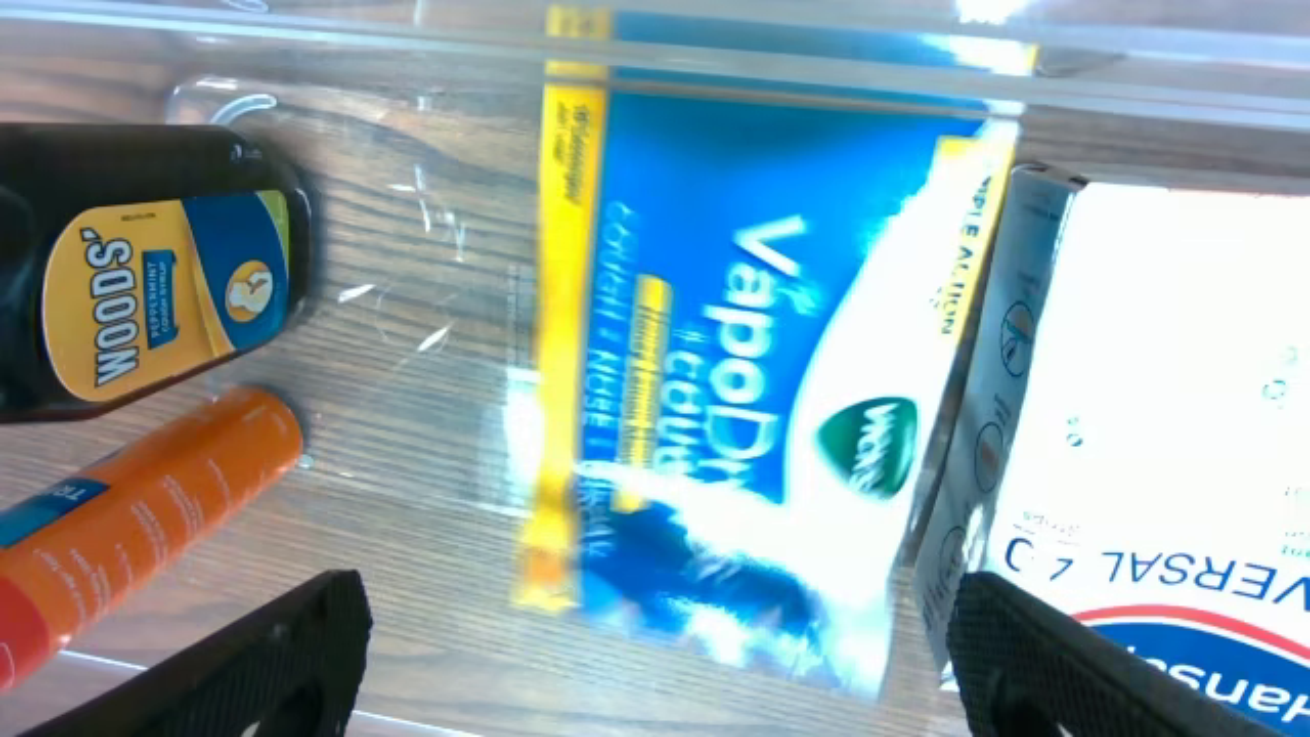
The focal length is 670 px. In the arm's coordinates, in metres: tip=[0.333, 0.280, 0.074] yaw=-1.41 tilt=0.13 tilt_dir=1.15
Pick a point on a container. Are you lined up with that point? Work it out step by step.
Container: pixel (774, 58)
Where the gripper would land: (684, 391)
Error right in the image ≈ 0.017 m
Error up in the image ≈ 0.077 m
Image right, in the arm's axes = (cos(yaw), sin(yaw)) = (cos(-1.41), sin(-1.41)) = (0.160, -0.987)
Image up, in the arm's axes = (-sin(yaw), cos(yaw)) = (0.987, 0.160)
Move = error right · image right + error up · image up = 0.017 · (0.160, -0.987) + 0.077 · (0.987, 0.160) = (0.079, -0.004) m
Goal = tip + move = (0.333, 0.280) + (0.079, -0.004) = (0.412, 0.276) m
Distance to move = √(0.079² + (-0.004)²) = 0.079 m
Lined up (within 0.02 m)? 0.079 ≥ 0.02, so no
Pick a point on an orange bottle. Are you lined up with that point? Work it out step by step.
Orange bottle: pixel (142, 521)
Where the gripper would land: (684, 391)
Error right in the image ≈ -0.112 m
Error up in the image ≈ -0.015 m
Image right, in the arm's axes = (cos(yaw), sin(yaw)) = (cos(-1.41), sin(-1.41)) = (0.160, -0.987)
Image up, in the arm's axes = (-sin(yaw), cos(yaw)) = (0.987, 0.160)
Move = error right · image right + error up · image up = -0.112 · (0.160, -0.987) + (-0.015) · (0.987, 0.160) = (-0.033, 0.108) m
Goal = tip + move = (0.333, 0.280) + (-0.033, 0.108) = (0.300, 0.388) m
Distance to move = √((-0.033)² + 0.108²) = 0.113 m
Lined up (within 0.02 m)? 0.113 ≥ 0.02, so no
